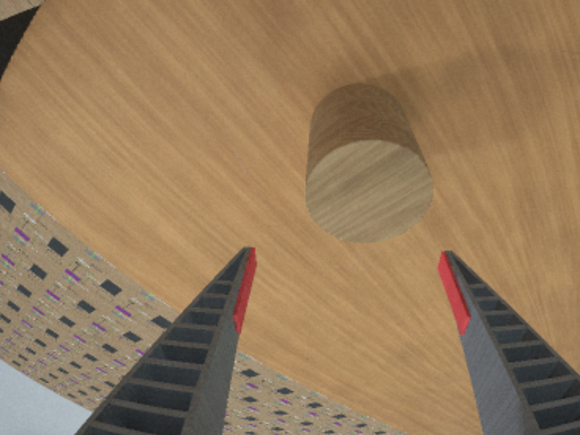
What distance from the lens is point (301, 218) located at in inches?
9.88

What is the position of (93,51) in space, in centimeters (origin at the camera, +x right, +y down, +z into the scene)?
(-11.7, -9.5, 18.0)

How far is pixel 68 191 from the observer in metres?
0.250

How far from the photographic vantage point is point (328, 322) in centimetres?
33.1

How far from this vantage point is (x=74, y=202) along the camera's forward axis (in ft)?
0.842

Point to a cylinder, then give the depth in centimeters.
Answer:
(364,166), 14.5 centimeters

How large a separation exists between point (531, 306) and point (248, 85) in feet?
1.083

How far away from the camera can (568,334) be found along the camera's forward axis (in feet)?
1.134

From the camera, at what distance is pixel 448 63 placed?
17.2 centimetres

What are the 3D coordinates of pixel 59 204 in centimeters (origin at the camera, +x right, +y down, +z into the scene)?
(-18.7, -1.1, 25.9)

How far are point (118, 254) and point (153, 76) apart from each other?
0.163 metres

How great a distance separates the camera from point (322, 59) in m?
0.179

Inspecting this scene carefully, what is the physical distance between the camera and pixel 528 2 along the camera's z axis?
141mm
